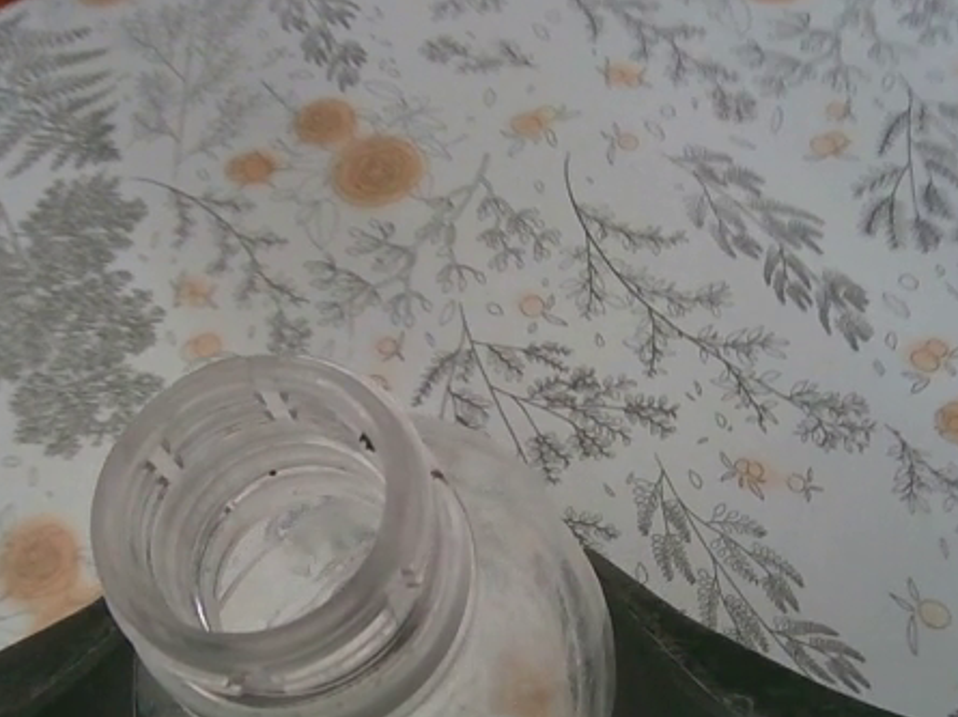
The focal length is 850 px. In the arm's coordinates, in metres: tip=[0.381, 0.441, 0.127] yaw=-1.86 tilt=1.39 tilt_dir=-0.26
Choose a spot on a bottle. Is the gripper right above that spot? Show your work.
Bottle: at (356, 599)
Where the gripper would land: (390, 566)
Error right in the image ≈ 0.004 m
Error up in the image ≈ -0.024 m
Image right, in the arm's axes = (cos(yaw), sin(yaw)) = (cos(-1.86), sin(-1.86)) = (-0.285, -0.958)
Image up, in the arm's axes = (-sin(yaw), cos(yaw)) = (0.958, -0.285)
Move = error right × image right + error up × image up = 0.004 × (-0.285, -0.958) + (-0.024) × (0.958, -0.285) = (-0.024, 0.003) m
Goal = tip + move = (0.381, 0.441) + (-0.024, 0.003) = (0.357, 0.444) m
Length of the move = √((-0.024)² + 0.003²) = 0.024 m
Lined up (within 0.02 m)? 0.024 ≥ 0.02, so no
